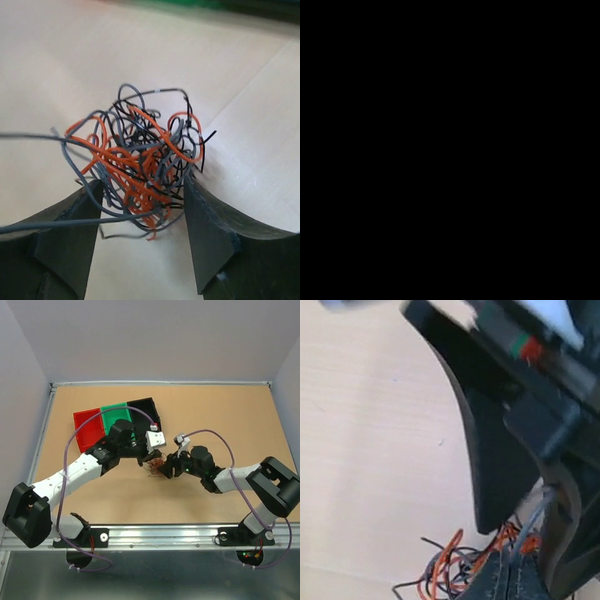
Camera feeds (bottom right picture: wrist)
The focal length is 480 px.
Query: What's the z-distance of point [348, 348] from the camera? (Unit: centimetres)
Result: Its depth is about 37.4 centimetres.
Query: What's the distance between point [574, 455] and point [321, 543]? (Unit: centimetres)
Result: 23.7 centimetres
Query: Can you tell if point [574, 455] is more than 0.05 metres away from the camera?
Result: Yes
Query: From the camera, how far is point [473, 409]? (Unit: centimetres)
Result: Roughly 20.0 centimetres from the viewpoint.
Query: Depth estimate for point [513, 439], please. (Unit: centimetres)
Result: Approximately 21.8 centimetres.
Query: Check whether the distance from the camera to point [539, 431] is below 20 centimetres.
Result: Yes
